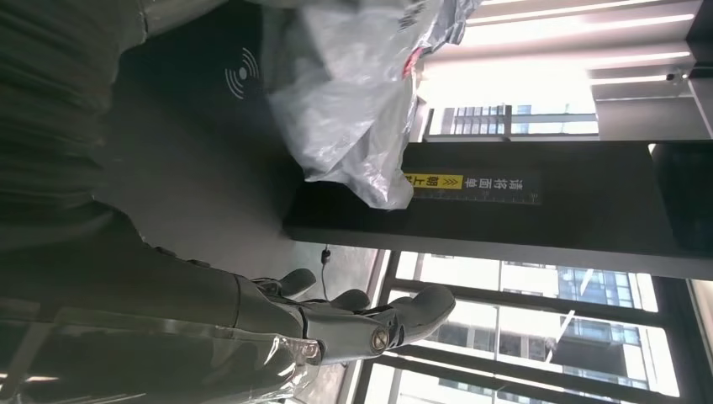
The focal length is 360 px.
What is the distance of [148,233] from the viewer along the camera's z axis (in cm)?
27.5

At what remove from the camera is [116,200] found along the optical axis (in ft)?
0.814
